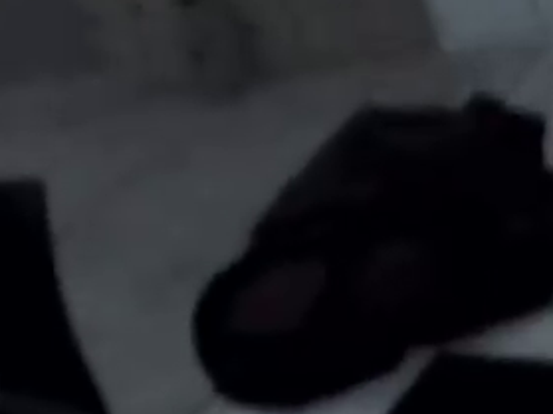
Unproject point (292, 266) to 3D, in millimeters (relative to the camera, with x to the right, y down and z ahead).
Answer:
(16, 60, 1113)

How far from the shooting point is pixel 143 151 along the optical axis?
4.815m

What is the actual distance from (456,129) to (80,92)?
4.440 metres

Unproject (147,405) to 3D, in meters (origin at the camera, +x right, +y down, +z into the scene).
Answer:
(-0.340, 0.529, 2.889)

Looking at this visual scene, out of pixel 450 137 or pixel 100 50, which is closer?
pixel 450 137

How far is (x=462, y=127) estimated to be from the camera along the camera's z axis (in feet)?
3.773

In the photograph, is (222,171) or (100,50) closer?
(222,171)

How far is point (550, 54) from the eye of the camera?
3852mm

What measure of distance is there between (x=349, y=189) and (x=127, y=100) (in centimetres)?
426.6

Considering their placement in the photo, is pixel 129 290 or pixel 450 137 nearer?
pixel 450 137

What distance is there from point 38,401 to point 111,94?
3.492m

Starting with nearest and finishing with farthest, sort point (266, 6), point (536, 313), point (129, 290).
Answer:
point (536, 313) < point (129, 290) < point (266, 6)

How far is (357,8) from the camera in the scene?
4.325 metres

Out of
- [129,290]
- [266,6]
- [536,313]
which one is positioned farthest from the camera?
[266,6]

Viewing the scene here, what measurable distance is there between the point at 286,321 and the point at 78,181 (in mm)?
3857

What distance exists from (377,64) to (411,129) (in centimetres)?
328.3

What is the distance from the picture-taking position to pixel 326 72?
4599 mm

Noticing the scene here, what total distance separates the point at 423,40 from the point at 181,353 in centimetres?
177.9

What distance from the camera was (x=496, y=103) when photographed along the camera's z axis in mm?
1177

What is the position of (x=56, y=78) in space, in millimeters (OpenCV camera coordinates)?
(-1098, -650, 5418)

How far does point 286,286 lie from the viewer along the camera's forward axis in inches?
42.94

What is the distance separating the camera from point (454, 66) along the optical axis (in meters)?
4.155

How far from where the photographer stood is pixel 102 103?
5500 millimetres
